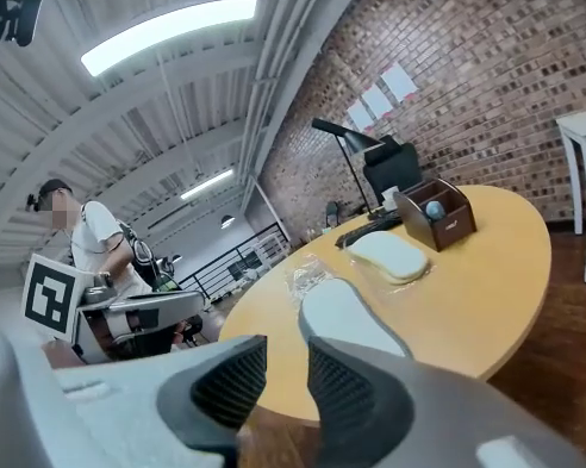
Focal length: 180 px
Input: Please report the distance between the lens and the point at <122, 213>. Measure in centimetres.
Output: Roughly 306.6 centimetres from the viewpoint.
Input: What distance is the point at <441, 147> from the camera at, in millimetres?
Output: It's roughly 1189 millimetres from the lens.
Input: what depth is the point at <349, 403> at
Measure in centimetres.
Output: The depth is 5.8 centimetres.
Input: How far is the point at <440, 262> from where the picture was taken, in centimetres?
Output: Maybe 26.6 centimetres.
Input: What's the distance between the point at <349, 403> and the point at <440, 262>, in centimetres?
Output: Estimated: 31.5 centimetres.
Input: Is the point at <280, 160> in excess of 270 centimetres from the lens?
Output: yes
